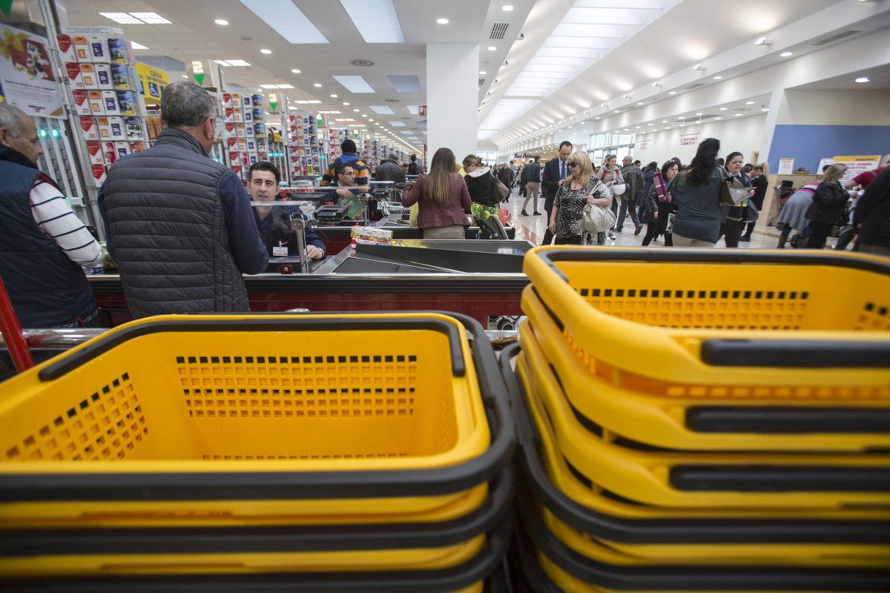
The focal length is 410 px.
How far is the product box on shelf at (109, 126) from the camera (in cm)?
474.6
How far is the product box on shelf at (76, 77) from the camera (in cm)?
446.1
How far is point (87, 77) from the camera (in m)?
4.477
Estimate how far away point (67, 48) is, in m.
4.324
